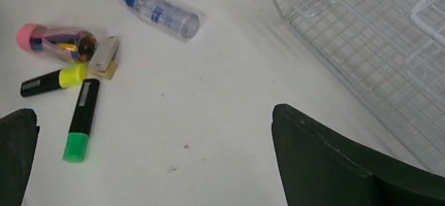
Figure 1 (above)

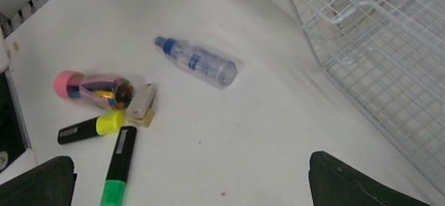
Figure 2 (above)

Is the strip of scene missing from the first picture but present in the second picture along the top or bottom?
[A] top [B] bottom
[A] top
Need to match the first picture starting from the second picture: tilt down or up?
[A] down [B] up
[A] down
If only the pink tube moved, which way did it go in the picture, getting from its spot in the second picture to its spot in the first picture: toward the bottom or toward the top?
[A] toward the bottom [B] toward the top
[B] toward the top
